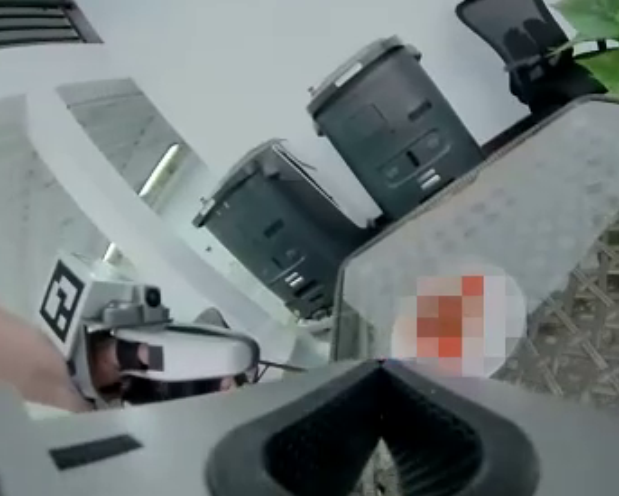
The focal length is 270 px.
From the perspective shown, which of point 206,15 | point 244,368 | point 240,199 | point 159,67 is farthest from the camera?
point 159,67

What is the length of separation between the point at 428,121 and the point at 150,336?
120.9cm

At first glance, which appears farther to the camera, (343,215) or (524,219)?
(343,215)

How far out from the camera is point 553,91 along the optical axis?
77.0 centimetres

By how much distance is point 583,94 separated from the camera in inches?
24.05

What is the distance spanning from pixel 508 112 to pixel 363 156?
115.4 centimetres

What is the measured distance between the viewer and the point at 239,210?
4.675 feet

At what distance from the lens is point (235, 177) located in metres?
1.369

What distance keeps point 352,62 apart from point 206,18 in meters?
1.366

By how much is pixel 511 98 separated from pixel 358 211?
1.375 m

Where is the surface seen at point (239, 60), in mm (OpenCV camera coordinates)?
(-544, -1260, 1689)

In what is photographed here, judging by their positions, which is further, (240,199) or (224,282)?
(224,282)

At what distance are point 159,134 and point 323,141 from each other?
3.247 meters

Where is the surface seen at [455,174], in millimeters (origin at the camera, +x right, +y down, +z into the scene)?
(659, -345, 1098)

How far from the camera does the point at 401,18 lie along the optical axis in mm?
1251

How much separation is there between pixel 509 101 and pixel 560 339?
1.899m

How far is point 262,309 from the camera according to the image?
190.4 cm

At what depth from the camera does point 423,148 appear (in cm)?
109.1

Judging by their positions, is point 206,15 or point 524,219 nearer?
point 524,219

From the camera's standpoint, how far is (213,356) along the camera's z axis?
19.8cm

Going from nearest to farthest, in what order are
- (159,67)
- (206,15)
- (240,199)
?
(240,199) < (206,15) < (159,67)

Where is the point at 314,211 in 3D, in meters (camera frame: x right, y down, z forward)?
(0.026, -0.197, 1.503)

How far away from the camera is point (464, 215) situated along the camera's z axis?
0.393 m
